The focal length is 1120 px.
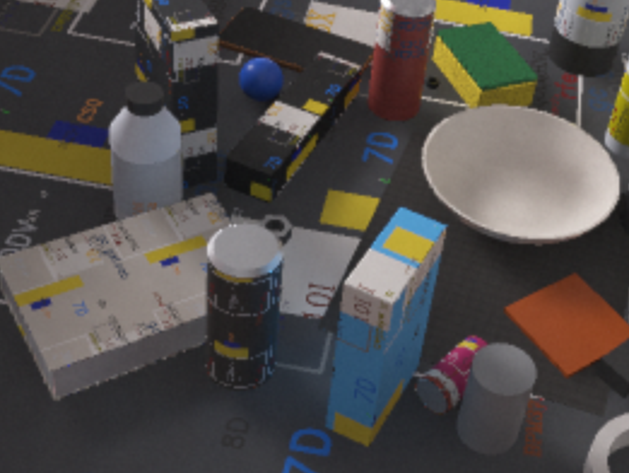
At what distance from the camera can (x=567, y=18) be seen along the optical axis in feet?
3.849

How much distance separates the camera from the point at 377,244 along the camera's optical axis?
0.774m

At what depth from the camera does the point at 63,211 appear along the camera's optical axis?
1.005 metres

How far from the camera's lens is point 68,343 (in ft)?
2.815

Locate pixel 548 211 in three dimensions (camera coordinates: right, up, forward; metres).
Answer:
(0.220, 0.023, 1.039)

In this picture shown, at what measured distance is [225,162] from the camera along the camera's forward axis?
3.343 feet

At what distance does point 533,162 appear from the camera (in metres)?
1.083

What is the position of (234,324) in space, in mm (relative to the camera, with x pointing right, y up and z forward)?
(-55, -62, 820)

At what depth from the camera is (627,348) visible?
903 mm

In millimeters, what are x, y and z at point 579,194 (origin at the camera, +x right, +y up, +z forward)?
(252, 40, 1048)

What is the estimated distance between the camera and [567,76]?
1.204m

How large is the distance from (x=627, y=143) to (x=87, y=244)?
1.741 feet

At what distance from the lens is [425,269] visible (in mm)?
784
